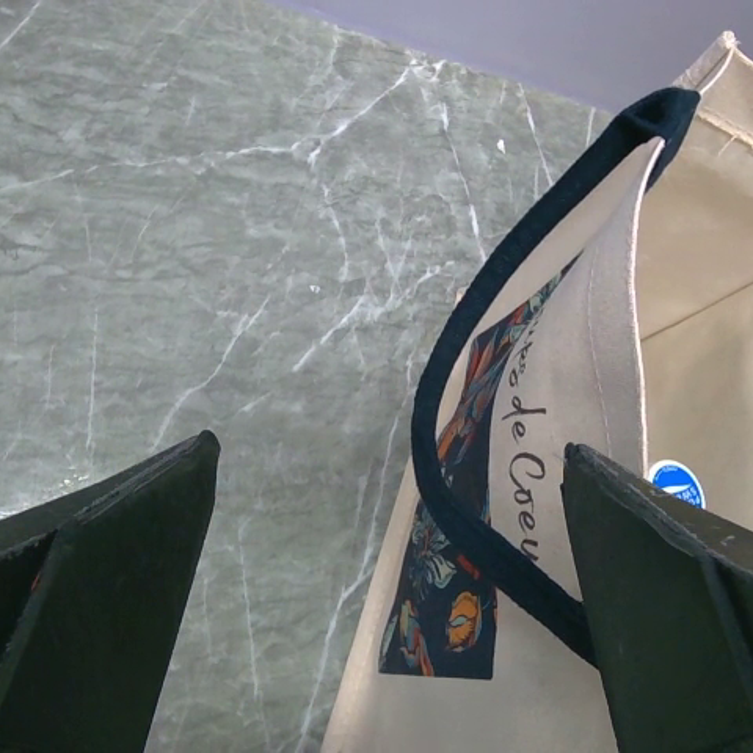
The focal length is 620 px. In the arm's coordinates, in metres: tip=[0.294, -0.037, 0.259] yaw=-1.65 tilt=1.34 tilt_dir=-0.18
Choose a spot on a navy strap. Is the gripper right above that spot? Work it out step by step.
Navy strap: pixel (662, 116)
Where the gripper would land: (238, 574)
Offset right in the image ≈ 0.104 m
Offset up in the image ≈ 0.146 m
Image right, in the arm's axes = (cos(yaw), sin(yaw)) = (cos(-1.65), sin(-1.65)) = (-0.079, -0.997)
Image up, in the arm's axes = (-sin(yaw), cos(yaw)) = (0.997, -0.079)
Move = offset right × image right + offset up × image up = 0.104 × (-0.079, -0.997) + 0.146 × (0.997, -0.079) = (0.137, -0.115) m
Goal = tip + move = (0.294, -0.037) + (0.137, -0.115) = (0.431, -0.152) m
Distance to move = √(0.137² + (-0.115)²) = 0.179 m
Lined up (within 0.02 m)? 0.179 ≥ 0.02, so no
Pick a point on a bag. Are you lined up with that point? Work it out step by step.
Bag: pixel (698, 328)
Where the gripper would land: (238, 574)
Offset right in the image ≈ 0.264 m
Offset up in the image ≈ 0.159 m
Image right, in the arm's axes = (cos(yaw), sin(yaw)) = (cos(-1.65), sin(-1.65)) = (-0.079, -0.997)
Image up, in the arm's axes = (-sin(yaw), cos(yaw)) = (0.997, -0.079)
Move = offset right × image right + offset up × image up = 0.264 × (-0.079, -0.997) + 0.159 × (0.997, -0.079) = (0.138, -0.276) m
Goal = tip + move = (0.294, -0.037) + (0.138, -0.276) = (0.432, -0.313) m
Distance to move = √(0.138² + (-0.276)²) = 0.309 m
Lined up (within 0.02 m)? 0.309 ≥ 0.02, so no
